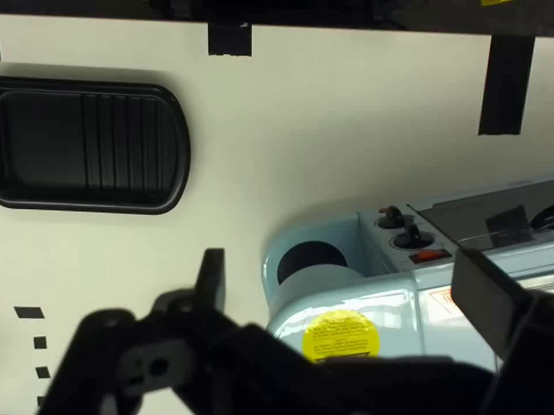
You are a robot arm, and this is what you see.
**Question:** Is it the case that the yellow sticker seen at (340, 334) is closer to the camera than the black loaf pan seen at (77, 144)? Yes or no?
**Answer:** yes

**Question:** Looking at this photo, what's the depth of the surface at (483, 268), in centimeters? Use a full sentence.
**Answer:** The estimated depth of the surface at (483, 268) from the camera is 14.2 cm.

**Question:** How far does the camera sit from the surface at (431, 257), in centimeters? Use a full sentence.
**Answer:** From the lens, the surface at (431, 257) is about 36.5 cm away.

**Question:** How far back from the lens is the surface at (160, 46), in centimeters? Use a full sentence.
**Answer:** The camera is separated from the surface at (160, 46) by 48.6 cm.

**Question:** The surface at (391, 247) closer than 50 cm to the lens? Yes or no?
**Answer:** yes

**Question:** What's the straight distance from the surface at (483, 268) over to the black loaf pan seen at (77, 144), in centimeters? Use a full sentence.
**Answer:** The actual distance between the surface at (483, 268) and the black loaf pan seen at (77, 144) is close to 49.1 cm.

